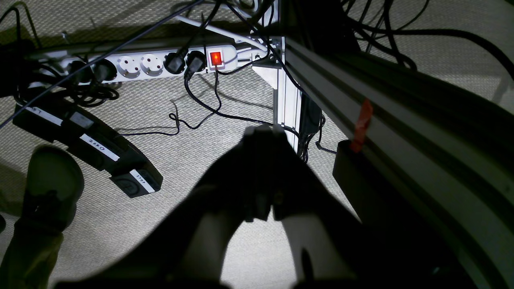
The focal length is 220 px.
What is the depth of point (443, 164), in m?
0.127
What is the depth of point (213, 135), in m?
0.686
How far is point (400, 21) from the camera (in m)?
0.631
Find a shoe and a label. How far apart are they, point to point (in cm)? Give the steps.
Shoe: pixel (54, 189), depth ≈ 64.0 cm
Label: pixel (84, 137), depth ≈ 58.3 cm
Difference in the image plane ≈ 20.6 cm
Depth difference = 64.0 - 58.3 = 5.7 cm
Straight-line distance = sqrt(difference in the image plane^2 + depth difference^2) = sqrt(20.6^2 + 5.7^2) = 21.4 cm
